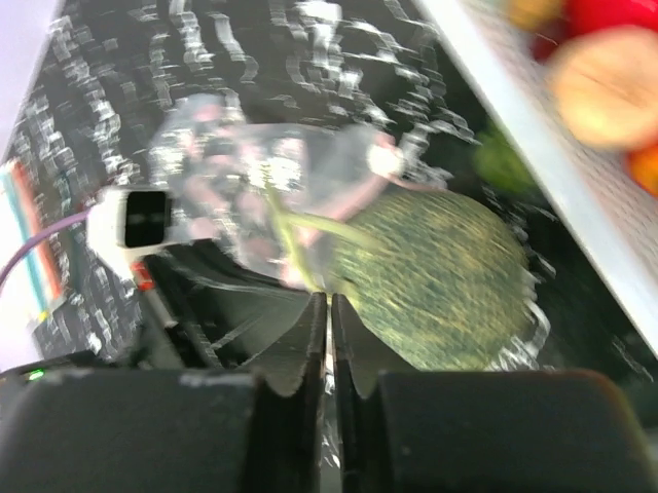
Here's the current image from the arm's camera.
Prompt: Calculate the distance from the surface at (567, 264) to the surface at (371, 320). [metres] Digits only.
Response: 0.145

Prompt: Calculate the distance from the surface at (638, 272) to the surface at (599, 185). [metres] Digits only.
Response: 0.039

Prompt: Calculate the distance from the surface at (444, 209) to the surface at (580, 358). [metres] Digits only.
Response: 0.150

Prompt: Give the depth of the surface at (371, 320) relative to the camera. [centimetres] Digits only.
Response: 20.4

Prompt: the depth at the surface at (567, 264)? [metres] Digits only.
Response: 0.258

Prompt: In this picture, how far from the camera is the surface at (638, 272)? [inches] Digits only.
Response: 6.0

